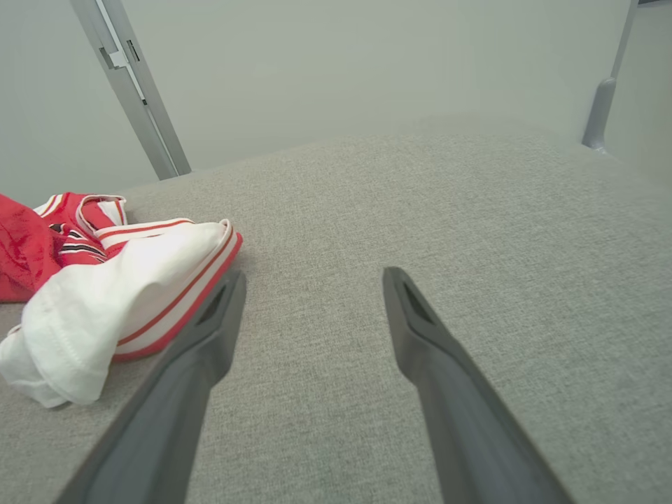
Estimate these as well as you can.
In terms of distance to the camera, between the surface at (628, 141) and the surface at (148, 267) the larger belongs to the surface at (628, 141).
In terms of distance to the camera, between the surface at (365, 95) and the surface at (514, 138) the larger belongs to the surface at (365, 95).
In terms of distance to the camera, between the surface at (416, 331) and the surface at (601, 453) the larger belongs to the surface at (601, 453).
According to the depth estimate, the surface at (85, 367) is 15.3 centimetres from the camera.
